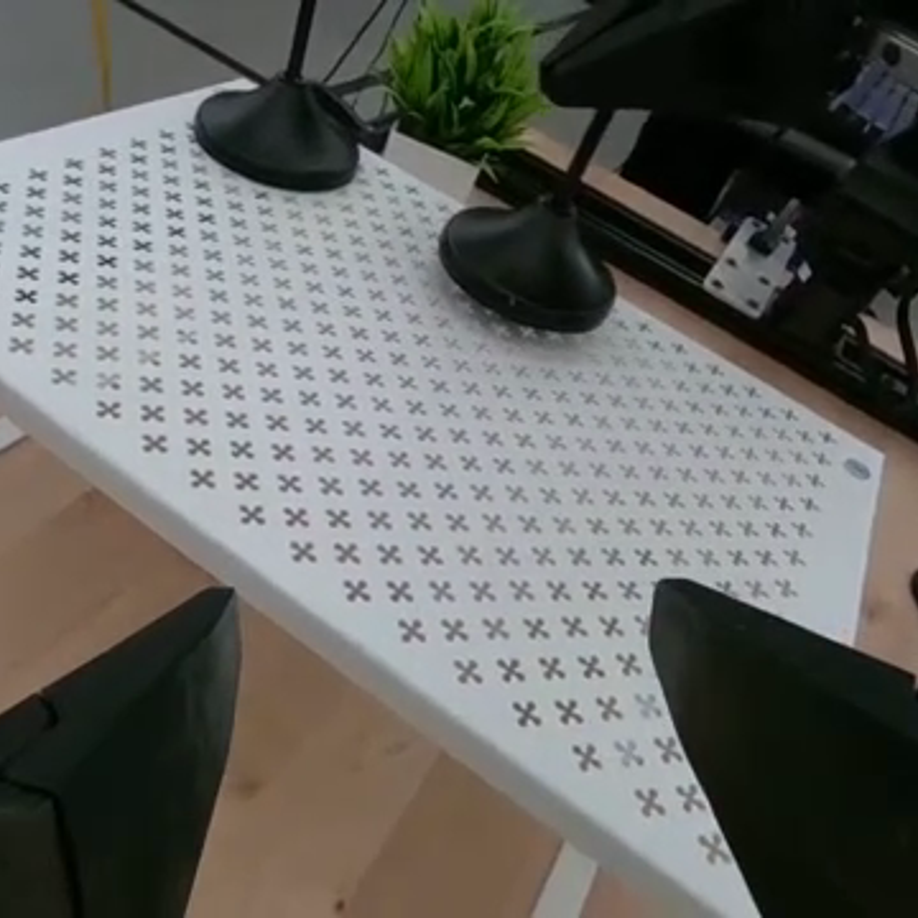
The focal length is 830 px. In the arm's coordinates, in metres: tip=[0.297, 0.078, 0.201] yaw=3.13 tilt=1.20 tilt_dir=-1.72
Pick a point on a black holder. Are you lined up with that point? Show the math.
Black holder: at (274, 128)
Where the gripper would land if lowered straight down: (300, 831)
Offset right in the image ≈ -0.033 m
Offset up in the image ≈ 0.258 m
Image right, in the arm's axes = (cos(yaw), sin(yaw)) = (cos(3.13), sin(3.13)) = (-1.000, 0.012)
Image up, in the arm's axes = (-sin(yaw), cos(yaw)) = (-0.012, -1.000)
Move = offset right × image right + offset up × image up = -0.033 × (-1.000, 0.012) + 0.258 × (-0.012, -1.000) = (0.030, -0.258) m
Goal = tip + move = (0.297, 0.078) + (0.030, -0.258) = (0.327, -0.180) m
Distance to move = √(0.030² + (-0.258)²) = 0.260 m
Lined up (within 0.02 m)? 0.260 ≥ 0.02, so no
